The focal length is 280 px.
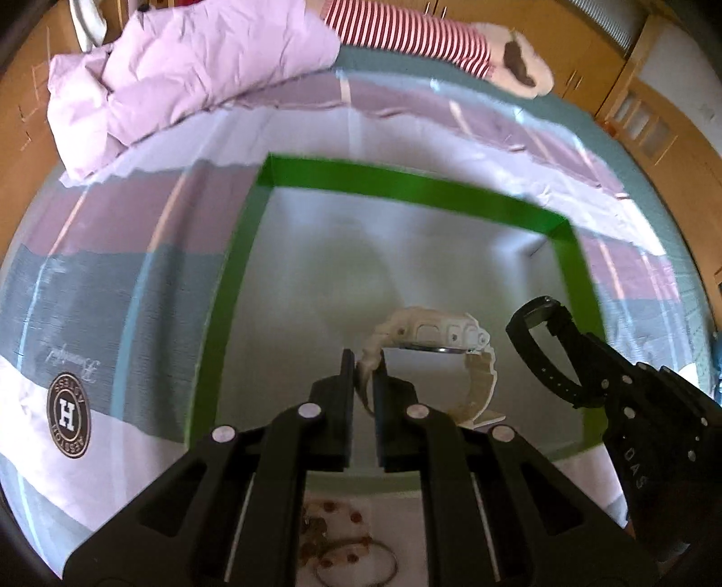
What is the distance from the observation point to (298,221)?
0.772 feet

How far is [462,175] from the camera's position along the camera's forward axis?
0.313 metres

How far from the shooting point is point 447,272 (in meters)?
0.241

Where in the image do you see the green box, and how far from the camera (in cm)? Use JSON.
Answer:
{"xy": [406, 185], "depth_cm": 20.0}

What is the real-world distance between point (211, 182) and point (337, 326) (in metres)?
0.209

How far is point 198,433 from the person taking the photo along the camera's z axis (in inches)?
4.11

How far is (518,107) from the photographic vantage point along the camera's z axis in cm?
46.3

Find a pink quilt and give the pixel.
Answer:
(181, 72)

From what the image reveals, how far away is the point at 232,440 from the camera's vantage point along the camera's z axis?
2.46 inches

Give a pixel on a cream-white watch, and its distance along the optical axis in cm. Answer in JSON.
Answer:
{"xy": [433, 333], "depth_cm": 10.4}

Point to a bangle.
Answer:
[352, 560]

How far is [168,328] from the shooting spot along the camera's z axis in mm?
180

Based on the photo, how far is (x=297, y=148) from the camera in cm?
29.7

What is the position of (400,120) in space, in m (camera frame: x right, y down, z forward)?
(0.058, -0.241, 0.349)

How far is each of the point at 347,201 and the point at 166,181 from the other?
22.5 cm

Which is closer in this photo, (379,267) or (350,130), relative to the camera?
(379,267)

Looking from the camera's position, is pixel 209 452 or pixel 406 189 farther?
pixel 406 189

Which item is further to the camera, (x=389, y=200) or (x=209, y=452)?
(x=389, y=200)

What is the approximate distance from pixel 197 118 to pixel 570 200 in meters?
0.613

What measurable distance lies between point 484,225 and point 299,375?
0.200 meters

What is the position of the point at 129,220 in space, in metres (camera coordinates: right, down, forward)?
(-0.253, -0.072, 0.219)

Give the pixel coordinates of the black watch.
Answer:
(539,343)
